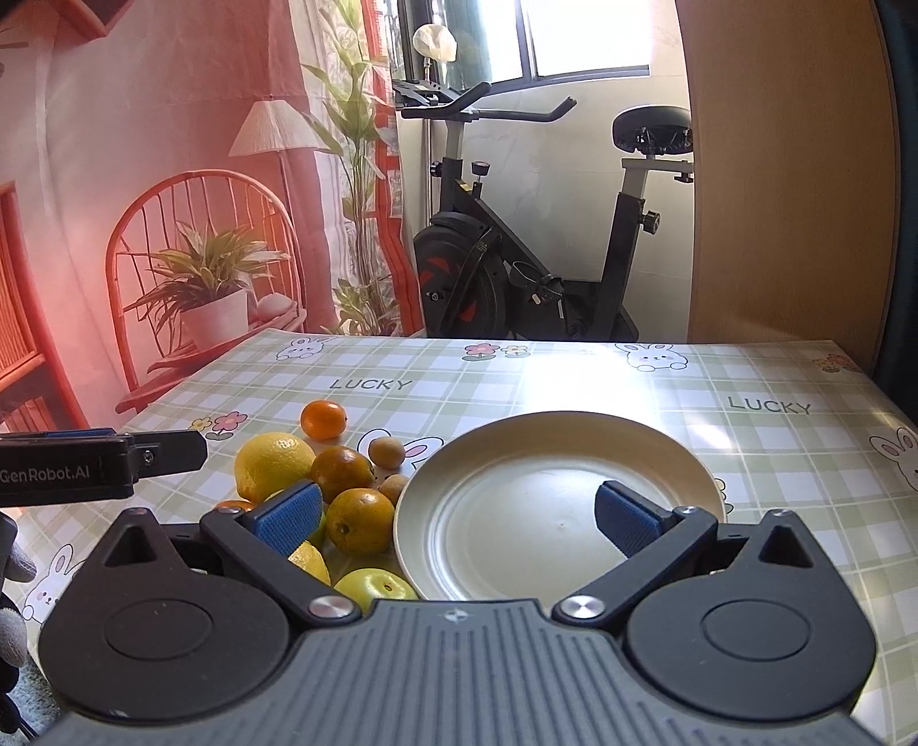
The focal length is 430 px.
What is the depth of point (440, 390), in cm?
42.1
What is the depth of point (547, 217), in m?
1.310
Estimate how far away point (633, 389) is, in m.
0.380
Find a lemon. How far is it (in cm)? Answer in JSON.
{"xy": [269, 462], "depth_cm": 26.4}
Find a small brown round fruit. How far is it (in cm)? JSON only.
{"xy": [387, 451], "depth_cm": 31.1}
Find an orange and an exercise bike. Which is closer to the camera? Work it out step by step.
Orange: at (323, 420), depth ≈ 35.0 cm
Exercise bike: at (482, 280), depth ≈ 122.3 cm
Compare the depths: 35.0 < 122.3
Answer: orange
